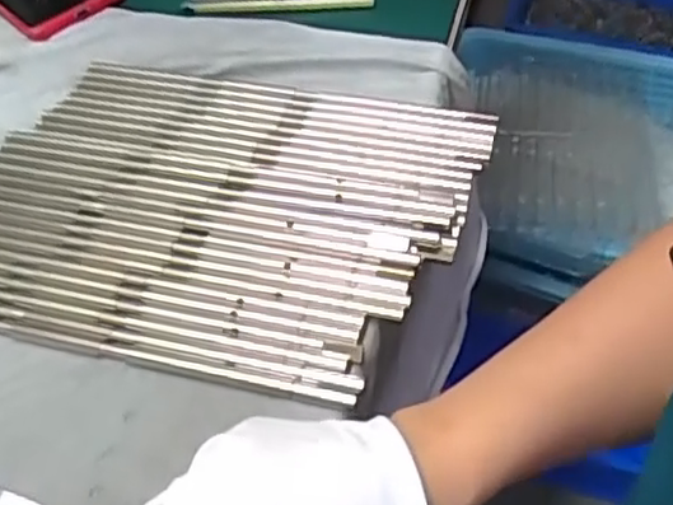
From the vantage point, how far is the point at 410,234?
42.2cm

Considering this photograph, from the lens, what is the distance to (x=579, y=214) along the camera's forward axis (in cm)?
76.8

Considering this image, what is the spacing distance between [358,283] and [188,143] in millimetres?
137

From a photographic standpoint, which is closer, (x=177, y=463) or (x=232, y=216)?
(x=177, y=463)

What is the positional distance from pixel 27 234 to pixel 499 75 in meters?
0.682

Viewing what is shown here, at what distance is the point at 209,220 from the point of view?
438mm

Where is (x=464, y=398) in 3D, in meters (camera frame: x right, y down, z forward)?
(0.053, 0.059, 0.357)

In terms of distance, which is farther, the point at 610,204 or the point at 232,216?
the point at 610,204

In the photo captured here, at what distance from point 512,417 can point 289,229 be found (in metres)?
0.148

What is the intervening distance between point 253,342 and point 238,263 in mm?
48

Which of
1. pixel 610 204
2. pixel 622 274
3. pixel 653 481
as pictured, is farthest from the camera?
pixel 610 204

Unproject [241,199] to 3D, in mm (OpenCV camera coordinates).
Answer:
(-50, -28, 444)

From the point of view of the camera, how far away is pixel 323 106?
50.0 cm

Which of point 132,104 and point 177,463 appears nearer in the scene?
point 177,463

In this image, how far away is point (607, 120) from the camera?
891 millimetres

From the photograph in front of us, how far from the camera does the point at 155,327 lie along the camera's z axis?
405 mm

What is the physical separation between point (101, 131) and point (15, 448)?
0.627 feet

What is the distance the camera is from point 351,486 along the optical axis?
0.995ft

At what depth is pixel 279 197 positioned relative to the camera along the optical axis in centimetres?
44.3

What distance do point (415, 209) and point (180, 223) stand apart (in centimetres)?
12.1

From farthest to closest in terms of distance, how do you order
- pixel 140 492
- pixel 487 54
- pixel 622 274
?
pixel 487 54 → pixel 622 274 → pixel 140 492

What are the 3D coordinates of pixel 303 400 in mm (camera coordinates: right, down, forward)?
(-14, 64, 378)

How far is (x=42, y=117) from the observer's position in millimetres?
502
